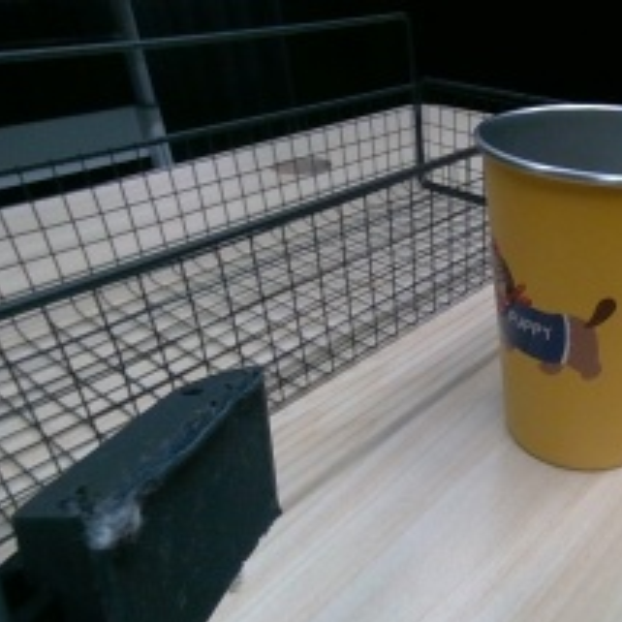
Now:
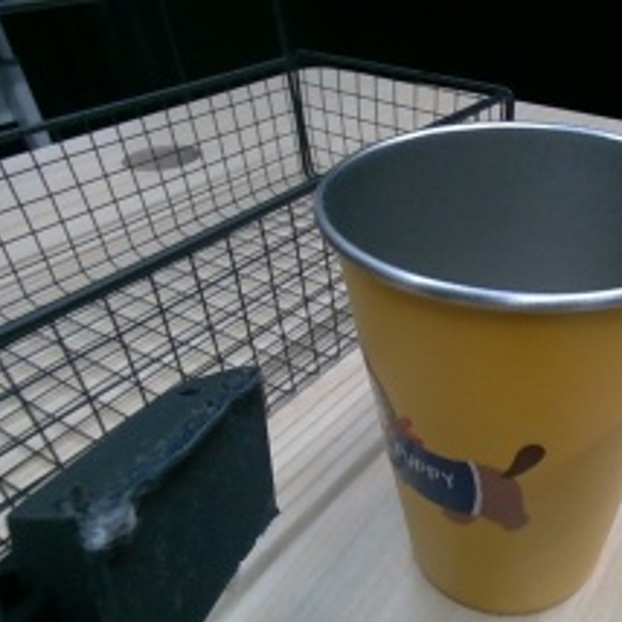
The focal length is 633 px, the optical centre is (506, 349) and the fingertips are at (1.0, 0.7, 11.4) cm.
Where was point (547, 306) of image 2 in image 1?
out of view
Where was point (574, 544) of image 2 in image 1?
out of view
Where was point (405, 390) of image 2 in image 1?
[523, 259]
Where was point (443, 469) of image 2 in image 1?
[544, 323]
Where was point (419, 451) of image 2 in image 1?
[528, 311]
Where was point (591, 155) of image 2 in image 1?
out of view
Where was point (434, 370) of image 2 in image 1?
[546, 236]
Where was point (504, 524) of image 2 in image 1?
[582, 373]
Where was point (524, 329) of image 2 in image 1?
[607, 200]
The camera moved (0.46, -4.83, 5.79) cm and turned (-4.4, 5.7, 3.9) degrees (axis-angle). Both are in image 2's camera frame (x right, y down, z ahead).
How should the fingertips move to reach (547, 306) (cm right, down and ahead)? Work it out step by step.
Same point in image 1: out of view, so can't triangulate
Depth ≈ 9.8 cm
Right of the camera = (x − centre x) × depth / focal length = (547 − 506) × 9.8 / 633 = 0.6 cm
Down from the camera = (y − centre y) × depth / focal length = (306 − 349) × 9.8 / 633 = -0.7 cm
Offset = (right, down, depth) − fingertips = (0.6, -0.7, 9.8) − (1.0, 0.7, 11.4) = (-0.4, -1.4, -1.6) cm
If I closed now, would that point be between the fingertips? no
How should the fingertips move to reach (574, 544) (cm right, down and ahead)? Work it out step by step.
Same point in image 1: out of view, so can't triangulate
Depth ≈ 15.8 cm
Right of the camera = (x − centre x) × depth / focal length = (574 − 506) × 15.8 / 633 = 1.7 cm
Down from the camera = (y − centre y) × depth / focal length = (544 − 349) × 15.8 / 633 = 4.9 cm
Offset = (right, down, depth) − fingertips = (1.7, 4.9, 15.8) − (1.0, 0.7, 11.4) = (0.7, 4.2, 4.4) cm
If I closed now, would that point be between the fingertips? no
